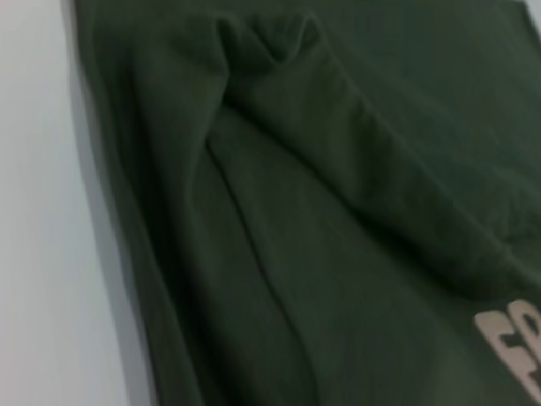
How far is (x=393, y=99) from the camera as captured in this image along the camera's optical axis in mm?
376

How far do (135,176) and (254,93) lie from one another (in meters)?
0.083

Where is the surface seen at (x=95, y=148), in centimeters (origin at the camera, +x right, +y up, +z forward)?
(-5.8, 1.8, 21.3)

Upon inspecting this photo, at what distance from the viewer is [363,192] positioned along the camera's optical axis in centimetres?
30.0

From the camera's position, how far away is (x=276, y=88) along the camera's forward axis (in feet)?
0.962

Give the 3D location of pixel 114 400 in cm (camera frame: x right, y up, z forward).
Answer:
(-4.2, -5.3, 17.5)

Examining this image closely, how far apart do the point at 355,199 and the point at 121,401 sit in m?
0.152

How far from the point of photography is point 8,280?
171 mm

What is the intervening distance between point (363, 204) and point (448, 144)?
0.115 m

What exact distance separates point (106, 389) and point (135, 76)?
11.5 cm

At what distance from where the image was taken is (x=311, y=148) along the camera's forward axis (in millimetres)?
290

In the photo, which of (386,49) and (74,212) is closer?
(74,212)

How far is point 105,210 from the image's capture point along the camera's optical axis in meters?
0.204

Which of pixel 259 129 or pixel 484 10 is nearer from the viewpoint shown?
pixel 259 129

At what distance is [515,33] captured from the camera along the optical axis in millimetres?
598

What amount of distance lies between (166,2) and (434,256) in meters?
0.166

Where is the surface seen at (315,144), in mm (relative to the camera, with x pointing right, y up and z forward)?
(20, 26, 294)

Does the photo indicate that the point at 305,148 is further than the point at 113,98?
Yes

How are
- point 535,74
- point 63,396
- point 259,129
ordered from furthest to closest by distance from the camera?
point 535,74, point 259,129, point 63,396

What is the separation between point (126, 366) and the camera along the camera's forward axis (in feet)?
0.598

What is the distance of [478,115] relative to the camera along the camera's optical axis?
442 mm

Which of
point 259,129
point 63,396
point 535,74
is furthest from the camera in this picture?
point 535,74
